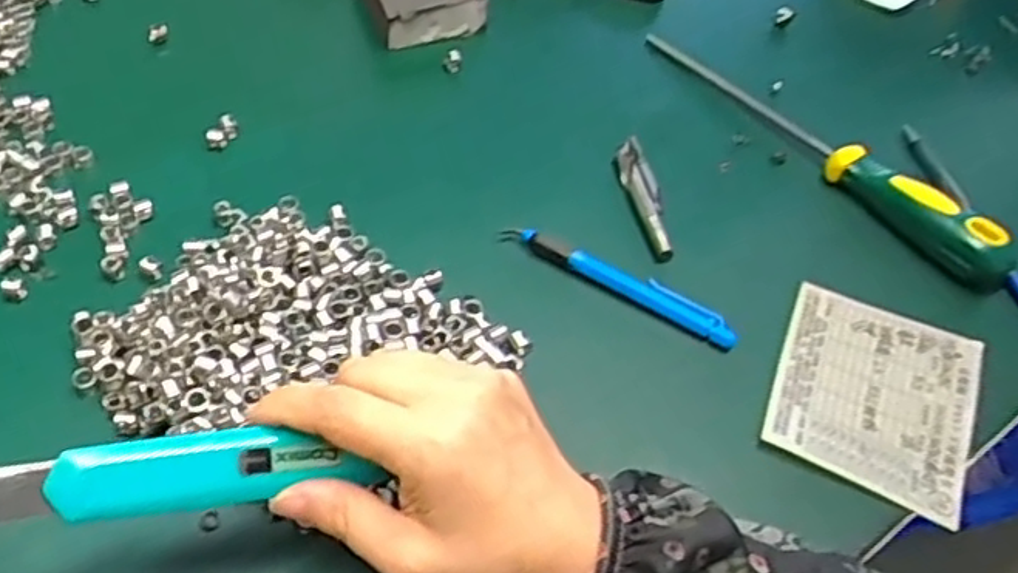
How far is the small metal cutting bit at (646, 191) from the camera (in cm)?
48.7
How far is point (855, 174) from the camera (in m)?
0.497
